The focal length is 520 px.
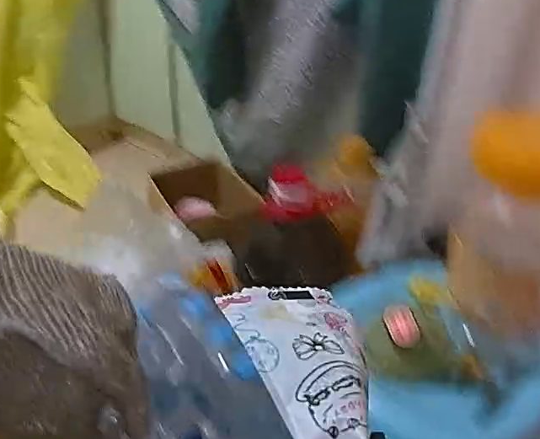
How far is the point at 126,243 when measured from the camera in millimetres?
687

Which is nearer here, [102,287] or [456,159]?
[102,287]

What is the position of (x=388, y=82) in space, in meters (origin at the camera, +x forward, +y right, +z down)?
(0.716, 0.163, -0.203)

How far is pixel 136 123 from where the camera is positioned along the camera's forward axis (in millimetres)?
1610

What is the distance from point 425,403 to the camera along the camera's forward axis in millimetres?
393

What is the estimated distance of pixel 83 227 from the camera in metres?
0.762

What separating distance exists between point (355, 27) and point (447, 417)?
1.906 ft

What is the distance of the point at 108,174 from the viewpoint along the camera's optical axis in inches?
58.58

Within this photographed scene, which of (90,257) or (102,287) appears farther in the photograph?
(90,257)

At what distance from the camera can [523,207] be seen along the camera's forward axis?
0.354 m

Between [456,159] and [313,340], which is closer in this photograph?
[313,340]

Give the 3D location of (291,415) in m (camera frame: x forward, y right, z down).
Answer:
(0.109, 0.004, 0.043)

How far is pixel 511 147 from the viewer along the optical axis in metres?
0.352

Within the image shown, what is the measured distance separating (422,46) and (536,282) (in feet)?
1.400

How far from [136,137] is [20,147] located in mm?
387

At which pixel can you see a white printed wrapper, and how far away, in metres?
(315, 373), 0.118 metres

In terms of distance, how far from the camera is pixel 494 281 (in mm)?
392

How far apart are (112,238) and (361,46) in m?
0.449
